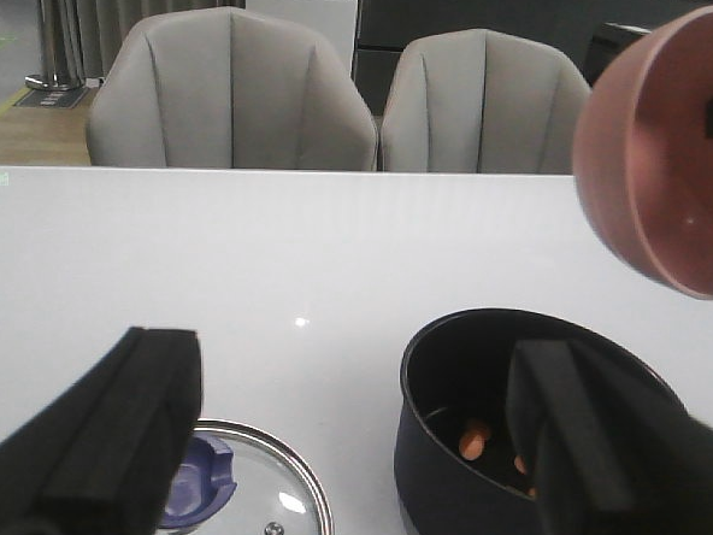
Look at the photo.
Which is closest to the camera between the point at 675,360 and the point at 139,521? The point at 139,521
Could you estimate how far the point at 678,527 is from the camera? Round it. Approximately 3 in
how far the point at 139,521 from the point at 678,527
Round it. Approximately 3 in
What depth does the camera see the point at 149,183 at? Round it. Approximately 30 in
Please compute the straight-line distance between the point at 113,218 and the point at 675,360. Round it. Approximately 24 in
